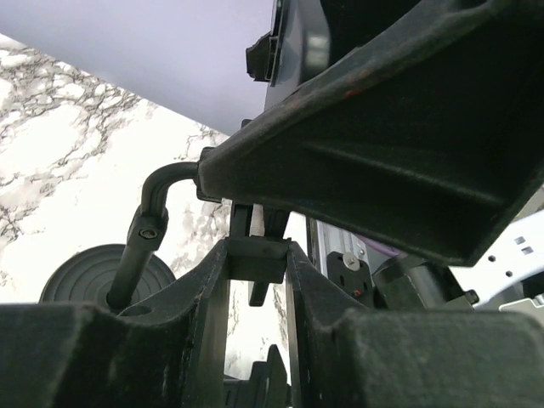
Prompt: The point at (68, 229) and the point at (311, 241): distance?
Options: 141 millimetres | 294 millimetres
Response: 294 millimetres

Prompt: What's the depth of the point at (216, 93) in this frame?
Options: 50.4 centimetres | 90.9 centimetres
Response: 50.4 centimetres

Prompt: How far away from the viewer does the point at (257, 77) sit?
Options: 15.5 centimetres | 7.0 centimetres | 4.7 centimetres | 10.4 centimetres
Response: 15.5 centimetres

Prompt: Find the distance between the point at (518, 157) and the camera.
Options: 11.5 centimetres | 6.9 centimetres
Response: 6.9 centimetres

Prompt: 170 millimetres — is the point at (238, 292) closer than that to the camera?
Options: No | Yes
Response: No

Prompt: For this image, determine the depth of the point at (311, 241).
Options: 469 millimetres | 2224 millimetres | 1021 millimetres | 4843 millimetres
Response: 469 millimetres

